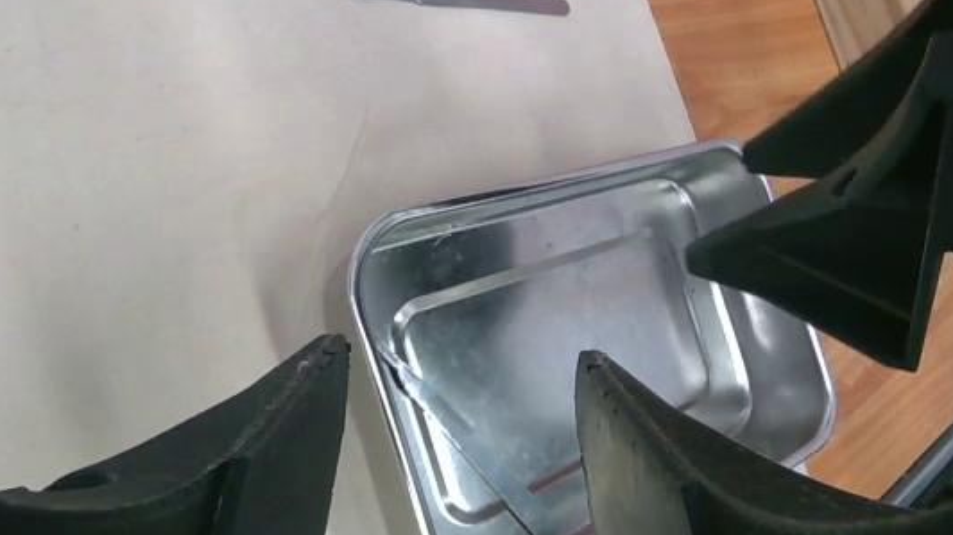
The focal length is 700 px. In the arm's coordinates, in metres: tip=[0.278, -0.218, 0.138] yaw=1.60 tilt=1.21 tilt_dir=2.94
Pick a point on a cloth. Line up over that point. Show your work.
Cloth: at (151, 127)
Going straight down, the gripper lands at: (288, 400)
Error right in the picture ≈ -0.059 m
Error up in the picture ≈ 0.091 m
Picture right, in the arm's axes = (cos(yaw), sin(yaw)) = (cos(1.60), sin(1.60)) = (-0.029, 1.000)
Picture up, in the arm's axes = (-sin(yaw), cos(yaw)) = (-1.000, -0.029)
Move = error right × picture right + error up × picture up = -0.059 × (-0.029, 1.000) + 0.091 × (-1.000, -0.029) = (-0.089, -0.062) m
Target = tip + move = (0.278, -0.218) + (-0.089, -0.062) = (0.189, -0.280) m
Distance to move = √((-0.089)² + (-0.062)²) = 0.108 m
Lined up already (within 0.02 m)? 0.108 ≥ 0.02, so no
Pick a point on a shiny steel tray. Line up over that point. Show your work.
Shiny steel tray: at (480, 294)
Going straight down, the gripper lands at: (288, 400)
Error right in the picture ≈ 0.080 m
Error up in the picture ≈ 0.051 m
Picture right, in the arm's axes = (cos(yaw), sin(yaw)) = (cos(1.60), sin(1.60)) = (-0.029, 1.000)
Picture up, in the arm's axes = (-sin(yaw), cos(yaw)) = (-1.000, -0.029)
Move = error right × picture right + error up × picture up = 0.080 × (-0.029, 1.000) + 0.051 × (-1.000, -0.029) = (-0.053, 0.079) m
Target = tip + move = (0.278, -0.218) + (-0.053, 0.079) = (0.225, -0.139) m
Distance to move = √((-0.053)² + 0.079²) = 0.095 m
Lined up already (within 0.02 m)? 0.095 ≥ 0.02, so no
